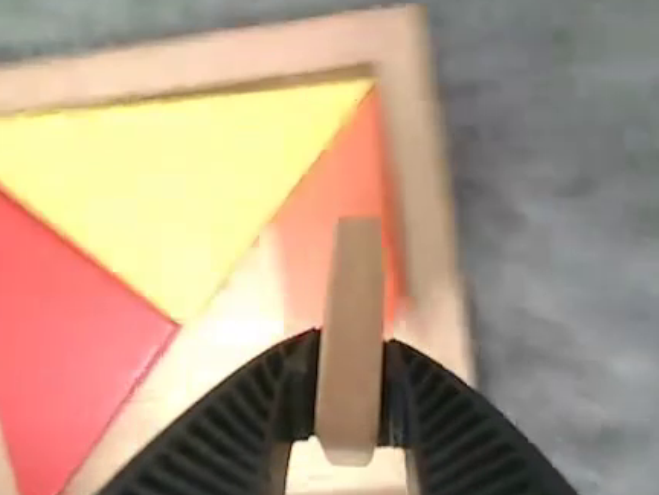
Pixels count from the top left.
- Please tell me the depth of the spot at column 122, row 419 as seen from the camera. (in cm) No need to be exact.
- About 18 centimetres
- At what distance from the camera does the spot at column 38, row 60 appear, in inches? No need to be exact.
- About 6 inches
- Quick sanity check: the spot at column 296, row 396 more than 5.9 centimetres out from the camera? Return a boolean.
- True
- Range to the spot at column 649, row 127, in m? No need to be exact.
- About 0.14 metres
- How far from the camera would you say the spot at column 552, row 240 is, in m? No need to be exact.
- About 0.15 metres
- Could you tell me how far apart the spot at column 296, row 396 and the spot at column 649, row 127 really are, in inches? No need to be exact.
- About 4 inches
